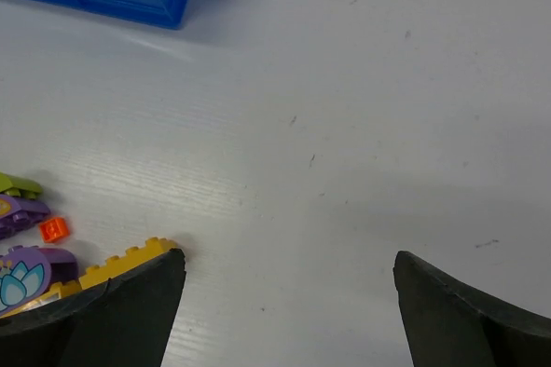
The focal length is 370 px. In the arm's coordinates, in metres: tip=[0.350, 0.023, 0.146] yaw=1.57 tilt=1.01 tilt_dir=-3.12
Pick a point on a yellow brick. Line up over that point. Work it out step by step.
Yellow brick: pixel (126, 260)
Going straight down, the gripper lands at: (303, 259)
Offset right in the picture ≈ -0.124 m
Offset up in the picture ≈ 0.000 m
Picture right, in the arm's axes = (cos(yaw), sin(yaw)) = (cos(1.57), sin(1.57)) = (0.001, 1.000)
Picture up, in the arm's axes = (-sin(yaw), cos(yaw)) = (-1.000, 0.001)
Move = offset right × picture right + offset up × picture up = -0.124 × (0.001, 1.000) + 0.000 × (-1.000, 0.001) = (0.000, -0.124) m
Target = tip + move = (0.350, 0.023) + (0.000, -0.124) = (0.350, -0.101) m
Length of the move = √(0.000² + (-0.124)²) = 0.124 m
Lined up before the move (within 0.02 m)? 0.124 ≥ 0.02, so no
